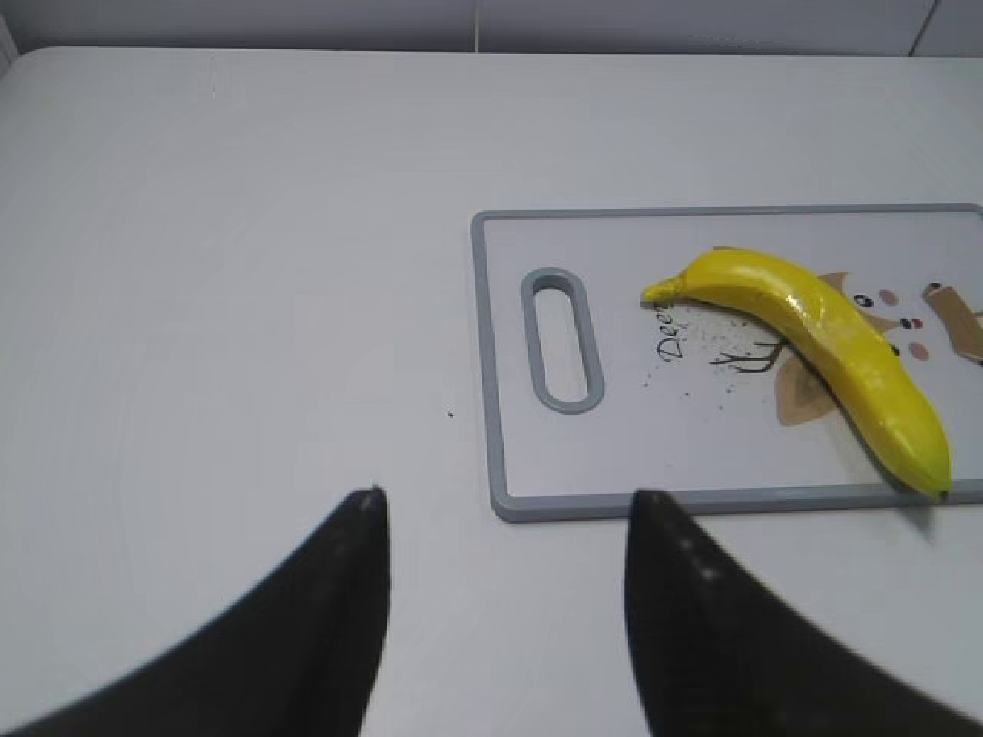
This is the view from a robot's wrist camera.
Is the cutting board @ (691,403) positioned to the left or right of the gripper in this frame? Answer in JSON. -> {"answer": "right"}
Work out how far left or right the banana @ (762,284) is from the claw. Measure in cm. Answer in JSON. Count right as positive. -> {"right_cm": 15.4}
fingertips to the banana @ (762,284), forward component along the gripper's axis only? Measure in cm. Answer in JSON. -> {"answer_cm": 33.3}
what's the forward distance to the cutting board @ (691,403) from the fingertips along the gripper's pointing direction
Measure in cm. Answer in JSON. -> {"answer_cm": 28.7}
